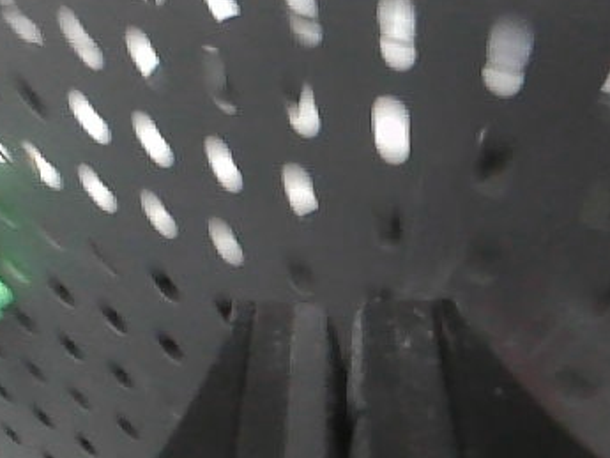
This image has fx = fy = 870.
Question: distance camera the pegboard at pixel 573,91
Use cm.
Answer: approximately 11.3 cm

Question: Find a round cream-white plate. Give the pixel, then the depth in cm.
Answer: round cream-white plate not found

